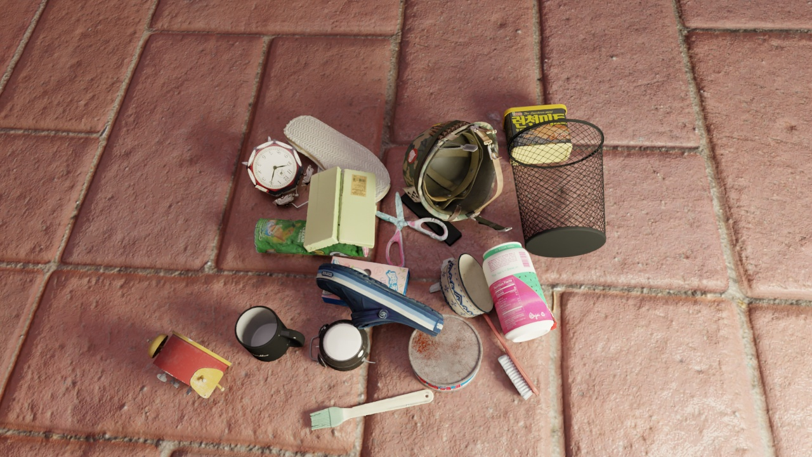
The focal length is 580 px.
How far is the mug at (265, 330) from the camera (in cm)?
104.5
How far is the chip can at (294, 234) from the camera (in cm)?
114.3
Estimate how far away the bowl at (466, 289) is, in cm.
105.6
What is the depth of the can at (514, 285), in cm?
104.7
